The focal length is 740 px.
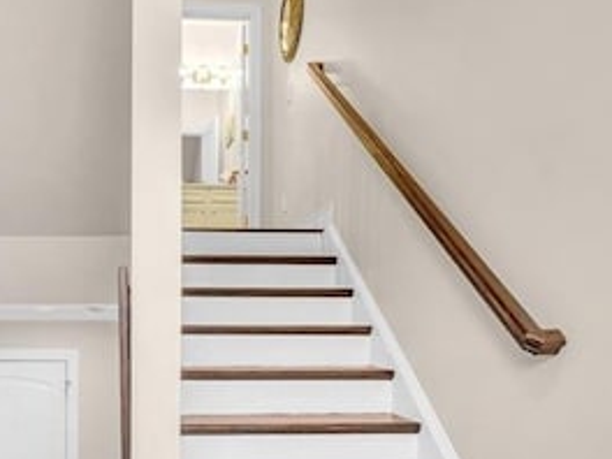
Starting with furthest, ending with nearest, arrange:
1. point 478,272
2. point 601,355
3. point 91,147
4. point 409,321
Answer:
point 91,147, point 409,321, point 478,272, point 601,355

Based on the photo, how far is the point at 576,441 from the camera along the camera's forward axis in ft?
6.25

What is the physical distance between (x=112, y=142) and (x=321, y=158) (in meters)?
1.30

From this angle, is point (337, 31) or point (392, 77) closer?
point (392, 77)

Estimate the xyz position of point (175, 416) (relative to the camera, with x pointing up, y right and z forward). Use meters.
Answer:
(-0.47, -0.33, 1.81)

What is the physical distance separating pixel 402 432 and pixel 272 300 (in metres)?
0.95

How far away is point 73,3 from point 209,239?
1.44 m

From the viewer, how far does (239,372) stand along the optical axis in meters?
2.71

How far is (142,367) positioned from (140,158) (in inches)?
20.7

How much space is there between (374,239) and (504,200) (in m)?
1.09

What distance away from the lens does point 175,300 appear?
73.0 inches

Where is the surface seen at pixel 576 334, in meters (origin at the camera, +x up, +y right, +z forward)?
(-0.27, 0.65, 1.95)

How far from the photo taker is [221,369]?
271 centimetres

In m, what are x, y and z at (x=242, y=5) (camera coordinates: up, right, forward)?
(1.65, -0.52, 5.86)

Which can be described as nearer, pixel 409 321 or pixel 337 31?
pixel 409 321

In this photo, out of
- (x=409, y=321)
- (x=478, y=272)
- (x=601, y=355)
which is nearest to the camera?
(x=601, y=355)

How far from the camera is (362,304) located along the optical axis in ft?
11.1

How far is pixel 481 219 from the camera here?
2.47 m

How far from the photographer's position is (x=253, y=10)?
232 inches

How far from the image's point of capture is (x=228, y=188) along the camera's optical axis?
23.6 ft

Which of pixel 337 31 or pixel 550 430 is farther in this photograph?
pixel 337 31

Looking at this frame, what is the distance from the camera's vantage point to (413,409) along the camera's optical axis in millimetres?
2731

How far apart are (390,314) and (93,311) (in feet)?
6.46
